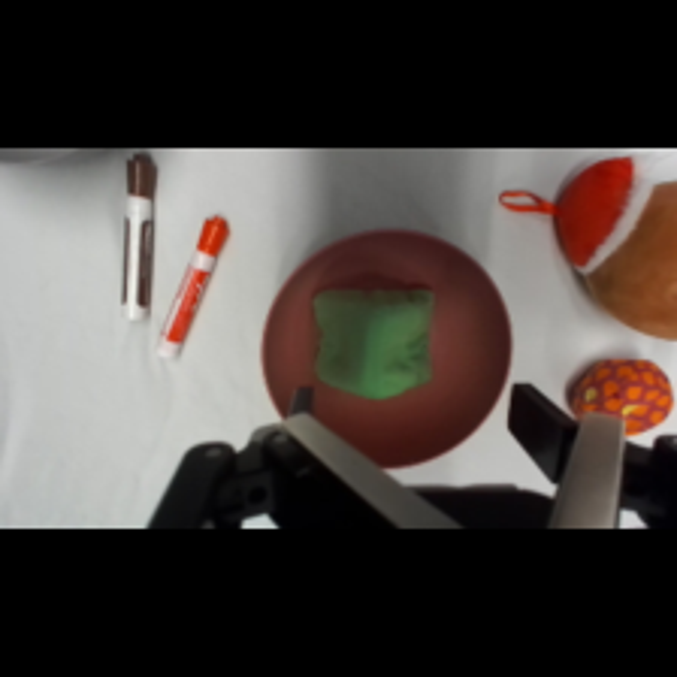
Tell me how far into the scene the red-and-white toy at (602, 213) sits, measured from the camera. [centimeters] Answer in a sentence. The z-distance from the camera to the red-and-white toy at (602, 213) is 25.0 centimetres.
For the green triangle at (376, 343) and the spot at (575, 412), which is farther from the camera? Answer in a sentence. Measured from the camera, the farther of the green triangle at (376, 343) and the spot at (575, 412) is the spot at (575, 412).
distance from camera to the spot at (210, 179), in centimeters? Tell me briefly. The depth at the spot at (210, 179) is 28.1 centimetres.
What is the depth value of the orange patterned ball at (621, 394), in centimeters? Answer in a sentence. Along the camera's viewing axis, the orange patterned ball at (621, 394) is 28.5 centimetres out.
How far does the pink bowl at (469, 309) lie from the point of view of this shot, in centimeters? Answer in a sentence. From the look of it, the pink bowl at (469, 309) is 27.6 centimetres from the camera.
